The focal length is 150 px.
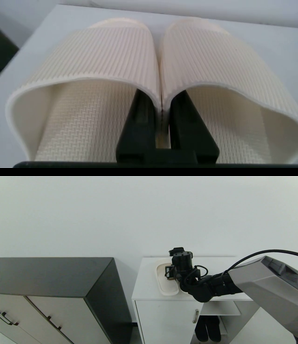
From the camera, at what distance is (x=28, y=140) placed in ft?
0.452

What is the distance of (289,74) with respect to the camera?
23.6 cm

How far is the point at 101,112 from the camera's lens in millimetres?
157

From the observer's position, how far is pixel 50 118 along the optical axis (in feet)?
0.495

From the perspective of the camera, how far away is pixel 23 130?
0.134 metres

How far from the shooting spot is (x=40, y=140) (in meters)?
0.148

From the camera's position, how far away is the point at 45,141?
140 millimetres

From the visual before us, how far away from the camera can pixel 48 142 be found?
13.5cm

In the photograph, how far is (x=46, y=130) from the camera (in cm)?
15.1
